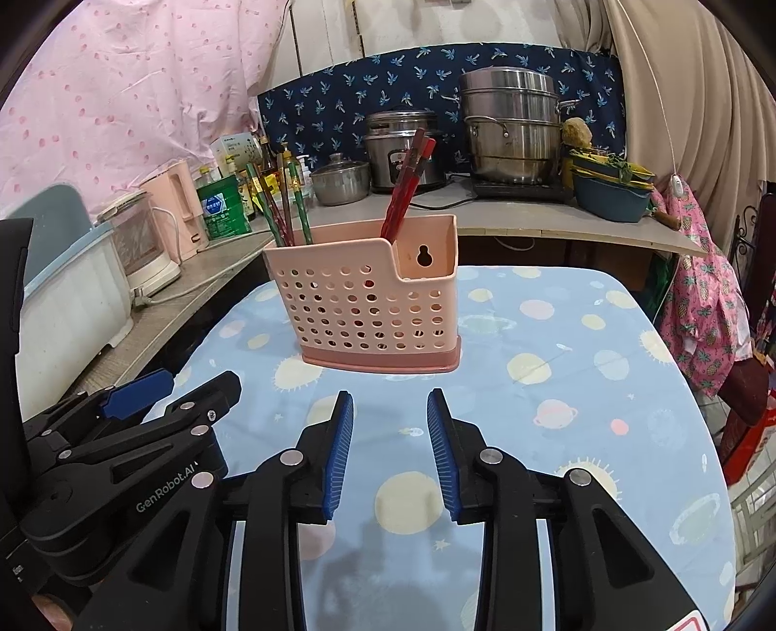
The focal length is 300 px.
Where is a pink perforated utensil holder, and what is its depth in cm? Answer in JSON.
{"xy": [367, 305], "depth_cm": 27.6}
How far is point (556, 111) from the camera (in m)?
0.530
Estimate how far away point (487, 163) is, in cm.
67.8
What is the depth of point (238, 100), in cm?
80.0
